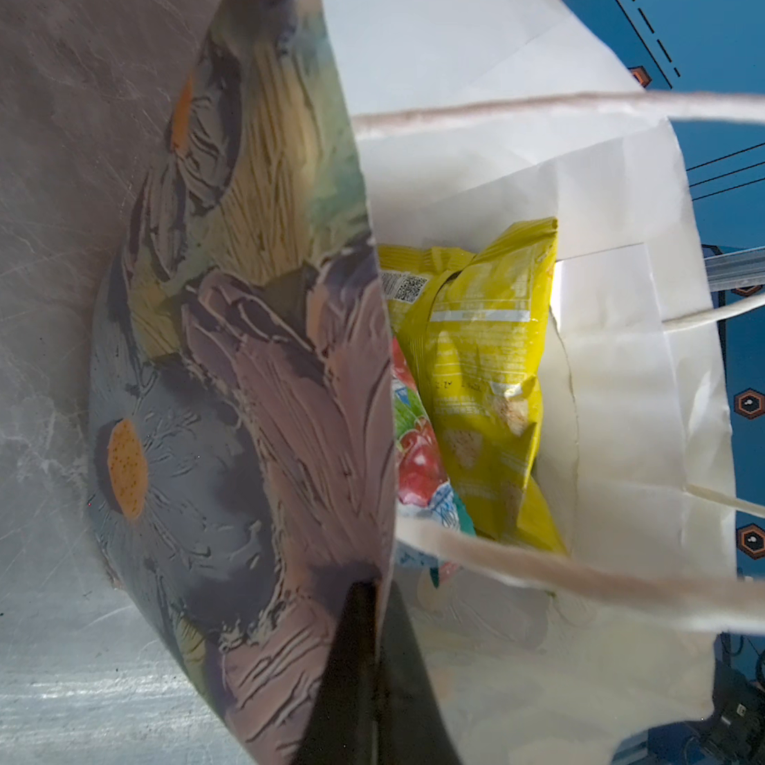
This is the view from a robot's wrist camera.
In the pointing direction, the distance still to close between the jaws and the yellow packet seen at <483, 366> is 11.8 cm.
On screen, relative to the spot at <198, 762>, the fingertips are higher.
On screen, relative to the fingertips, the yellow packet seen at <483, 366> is higher.
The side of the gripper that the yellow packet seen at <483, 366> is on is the right.
